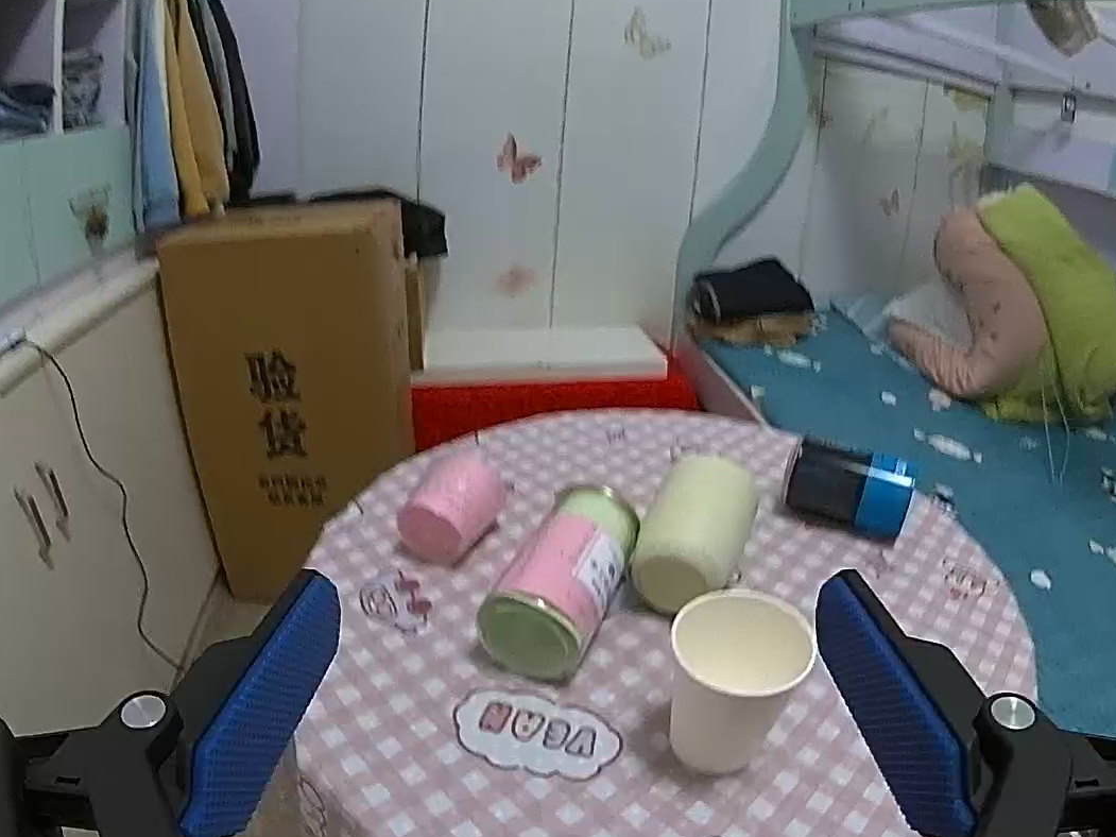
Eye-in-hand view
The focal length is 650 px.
### Tap the pink cup near <452, 504> on its side farthest from the dark blue cylinder near <853, 484>. Does it scoot right or left as the camera sees it?
right

### Which way should a virtual pan shift the view, left or right, so that the dark blue cylinder near <853, 484> drifts toward the centre?
right

### Counting sideways only, which of the pale green cup near <692, 531> or the pink cup near <452, 504> sits farther from the left side of the frame?
the pale green cup

